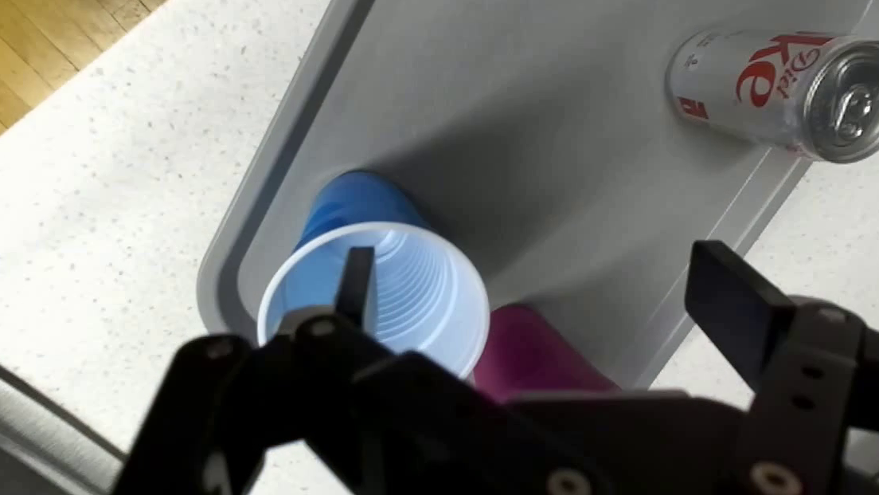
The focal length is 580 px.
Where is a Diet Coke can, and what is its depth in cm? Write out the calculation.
Position in the image: (805, 91)
Edge pixels: (780, 147), (797, 32)
Span in pixels = sqrt((797 - 780)^2 + (147 - 32)^2) = 116 px
Real span: about 5.3 cm
Distance from the camera = focal length * real span / span in pixels = 580 * 5.3 / 116 = 26.5 cm
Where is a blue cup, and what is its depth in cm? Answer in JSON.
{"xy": [427, 316], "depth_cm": 27.7}
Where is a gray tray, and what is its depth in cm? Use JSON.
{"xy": [486, 97], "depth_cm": 33.2}
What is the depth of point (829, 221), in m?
0.408
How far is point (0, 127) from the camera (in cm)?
110.2
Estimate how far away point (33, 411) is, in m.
0.352
